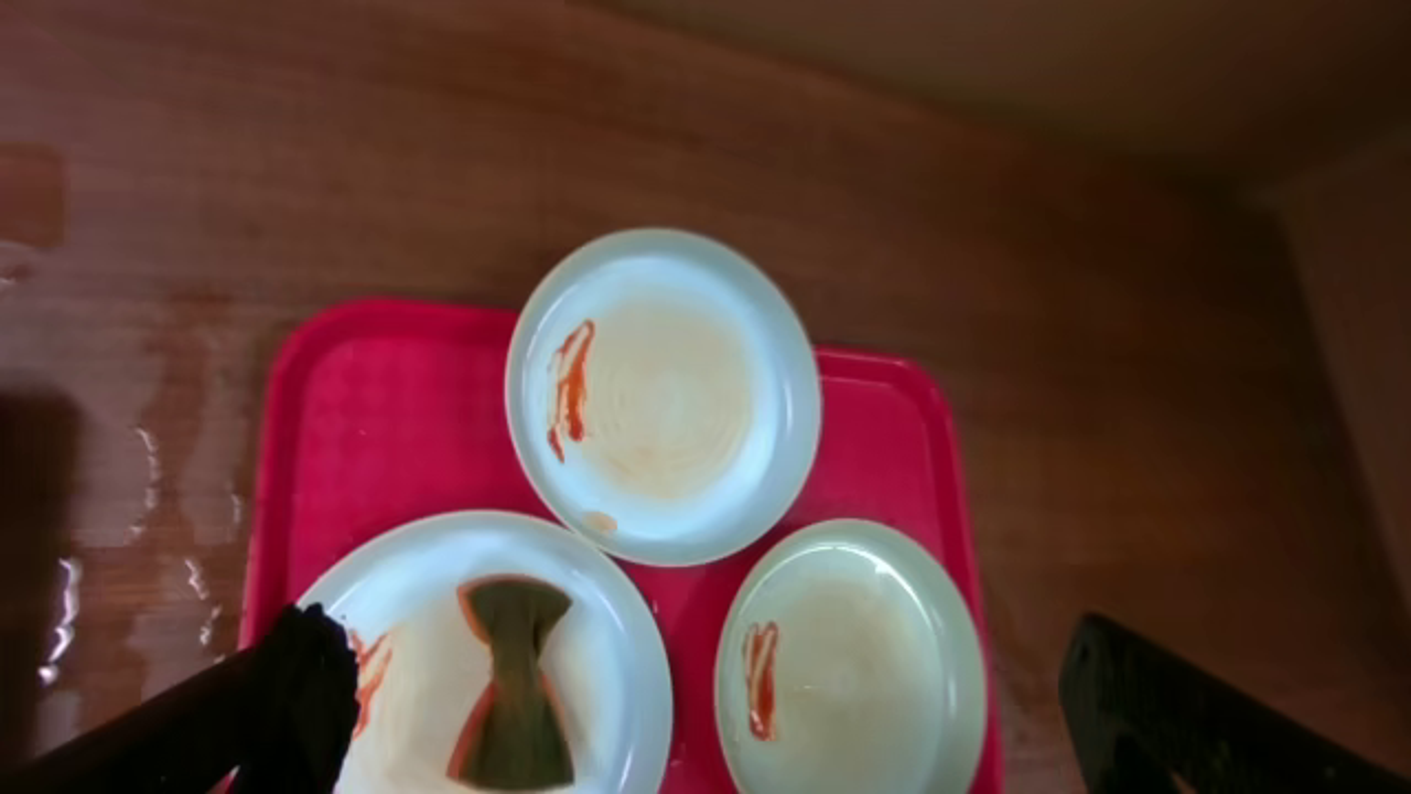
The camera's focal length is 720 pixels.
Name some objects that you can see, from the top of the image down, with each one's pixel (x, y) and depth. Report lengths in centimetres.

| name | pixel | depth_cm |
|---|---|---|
| white plate | [702, 413] | 41.6 |
| red tray | [380, 415] | 35.2 |
| white plate | [605, 660] | 36.2 |
| white plate | [880, 680] | 42.8 |
| green sponge | [512, 739] | 31.1 |

